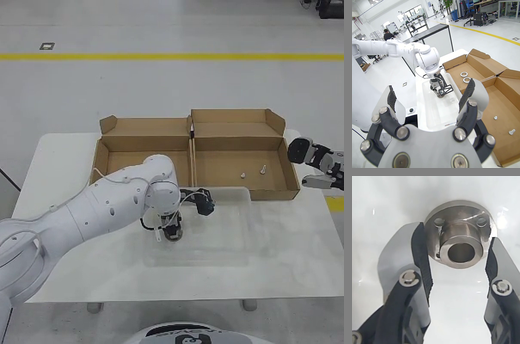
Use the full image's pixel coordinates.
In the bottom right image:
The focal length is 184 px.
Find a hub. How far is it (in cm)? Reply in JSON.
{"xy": [458, 237], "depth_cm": 12.4}
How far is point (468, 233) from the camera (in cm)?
12.6
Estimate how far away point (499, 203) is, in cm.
13.1
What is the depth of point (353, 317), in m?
0.150
